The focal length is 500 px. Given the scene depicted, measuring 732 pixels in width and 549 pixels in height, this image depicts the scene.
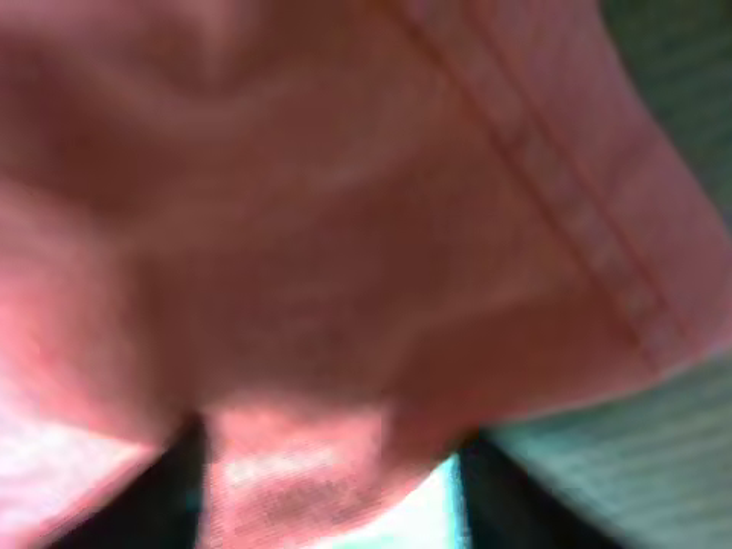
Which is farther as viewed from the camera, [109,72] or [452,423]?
[452,423]

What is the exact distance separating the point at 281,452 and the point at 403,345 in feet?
0.115

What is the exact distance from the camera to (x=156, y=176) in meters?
0.080

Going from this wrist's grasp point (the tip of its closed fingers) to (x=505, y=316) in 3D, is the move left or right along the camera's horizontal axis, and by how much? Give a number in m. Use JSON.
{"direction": "right", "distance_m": 0.031}

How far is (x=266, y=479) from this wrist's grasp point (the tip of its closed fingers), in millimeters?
18

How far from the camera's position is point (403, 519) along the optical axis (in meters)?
0.106

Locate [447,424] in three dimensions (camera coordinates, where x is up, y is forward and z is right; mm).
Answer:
(-29, 96, 15)

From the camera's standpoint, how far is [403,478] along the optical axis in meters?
0.102

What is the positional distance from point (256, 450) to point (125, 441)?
0.028m

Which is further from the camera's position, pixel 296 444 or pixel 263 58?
pixel 296 444

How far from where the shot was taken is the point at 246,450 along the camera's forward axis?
100 millimetres

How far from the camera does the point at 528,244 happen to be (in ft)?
0.273

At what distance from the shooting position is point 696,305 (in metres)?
0.087

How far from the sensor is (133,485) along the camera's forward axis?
64 millimetres

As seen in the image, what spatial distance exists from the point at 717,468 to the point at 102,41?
13.2 cm

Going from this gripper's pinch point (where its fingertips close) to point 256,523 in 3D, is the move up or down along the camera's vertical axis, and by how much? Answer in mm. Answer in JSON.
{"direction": "down", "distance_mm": 21}

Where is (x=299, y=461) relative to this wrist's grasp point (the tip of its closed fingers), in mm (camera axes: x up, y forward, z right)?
(-4, 6, -6)

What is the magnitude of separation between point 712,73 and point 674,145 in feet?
0.035

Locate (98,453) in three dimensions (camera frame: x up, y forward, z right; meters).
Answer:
(-0.039, 0.102, -0.058)

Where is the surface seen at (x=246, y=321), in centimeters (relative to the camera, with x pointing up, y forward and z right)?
(-0.8, 8.9, -2.2)

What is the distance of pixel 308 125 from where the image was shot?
77mm

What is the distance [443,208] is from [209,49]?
1.72 inches

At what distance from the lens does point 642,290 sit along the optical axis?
0.086 m

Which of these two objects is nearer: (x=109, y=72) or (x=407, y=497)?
(x=109, y=72)

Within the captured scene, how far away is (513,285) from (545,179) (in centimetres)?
1.8
